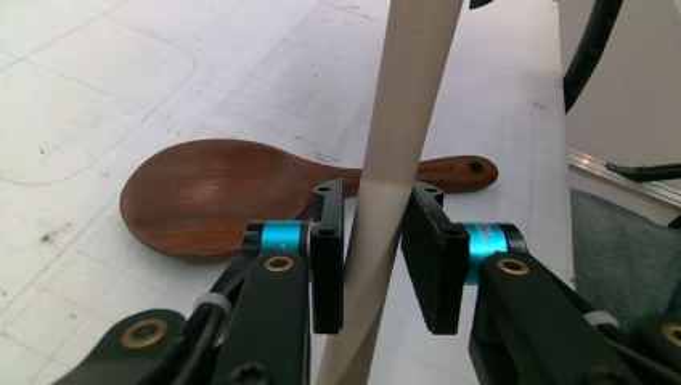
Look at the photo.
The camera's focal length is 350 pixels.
How much is the distance from point (16, 212) to point (134, 124)? Report lengths in cm. Tell me briefly. Best guess: 8 cm.
Point (607, 124) vs point (625, 313), which is nearer the lens? Answer in a sentence. That's point (625, 313).
Compute the depth of point (381, 329) in camera coordinates. Report lengths in cm. Answer in a sentence. It's about 17 cm away.
Depth reading at point (113, 220)? Report lengths in cm. Tell me briefly. 18 cm.
What depth does the camera see point (198, 193) at? Report lengths in cm. Tell me briefly. About 18 cm.
Tell me: point (134, 124) or point (16, 212), which is nearer the camera? Answer in a sentence. Point (16, 212) is the nearer one.
